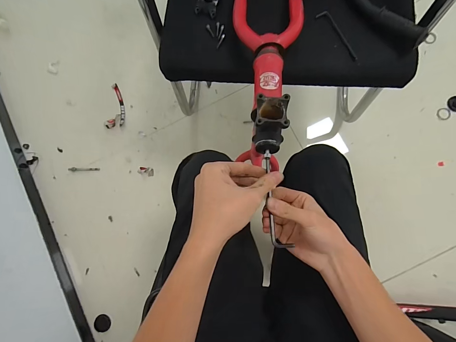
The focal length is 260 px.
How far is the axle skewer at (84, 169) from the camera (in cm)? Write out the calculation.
Edges: (67, 169), (100, 169)
Actual span ≈ 11.8 cm
Span in the image = 100 - 67 = 33 px
Distance = focal length × actual span / span in the image = 260 × 11.8 / 33 = 93.0 cm
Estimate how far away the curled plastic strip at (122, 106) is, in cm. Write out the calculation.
Edges: (117, 83), (108, 128)
Actual span ≈ 16.9 cm
Span in the image = √((117 - 108)² + (128 - 83)²) = 46 px
Distance = focal length × actual span / span in the image = 260 × 16.9 / 46 = 95.5 cm
